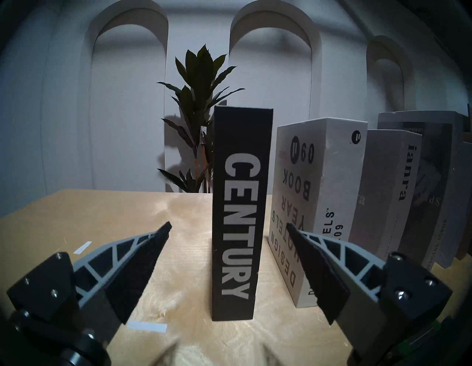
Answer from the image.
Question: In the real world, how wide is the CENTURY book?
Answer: 46 mm.

